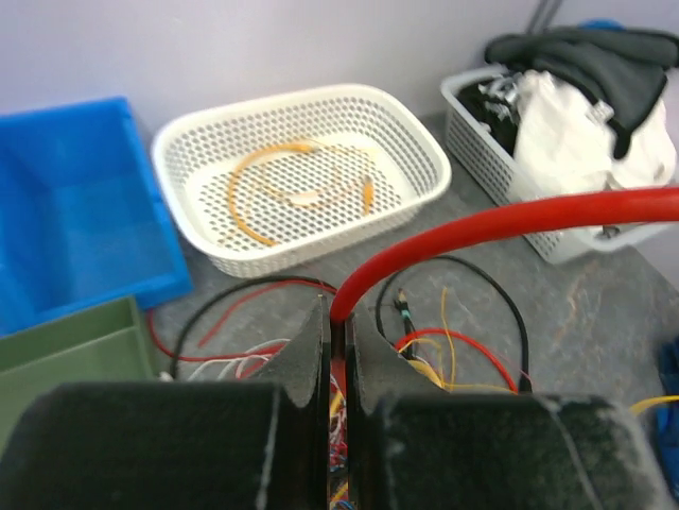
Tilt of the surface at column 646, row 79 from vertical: 62 deg
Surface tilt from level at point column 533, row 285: 0 deg
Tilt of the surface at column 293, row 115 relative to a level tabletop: 79 deg
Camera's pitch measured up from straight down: 35 deg
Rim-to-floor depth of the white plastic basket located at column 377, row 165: 81 millimeters
